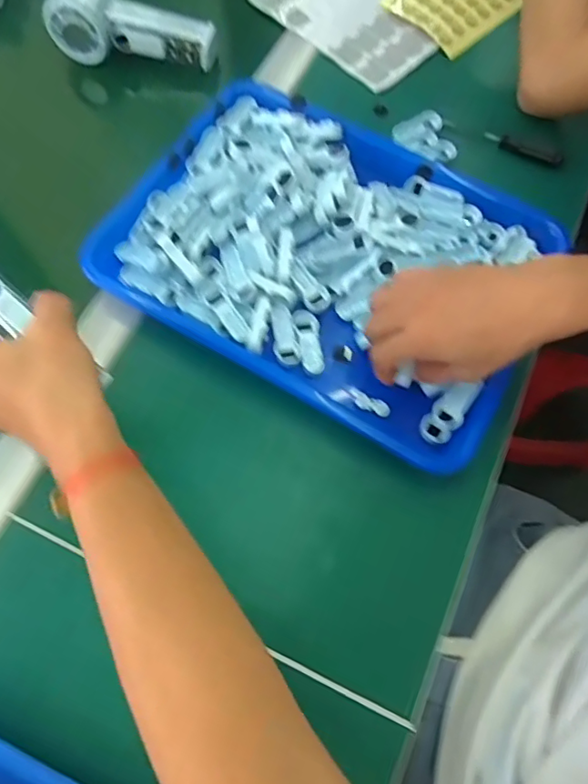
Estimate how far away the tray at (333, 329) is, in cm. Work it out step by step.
Edges: (143, 177), (508, 383)
Actual size ~ 33.8 cm
Apparent size = sqrt((508 - 143)**2 + (383 - 177)**2) = 419 px
Focal length ~ 540 px
Depth = focal length * actual size / apparent size = 540 * 33.8 / 419 = 43.6 cm
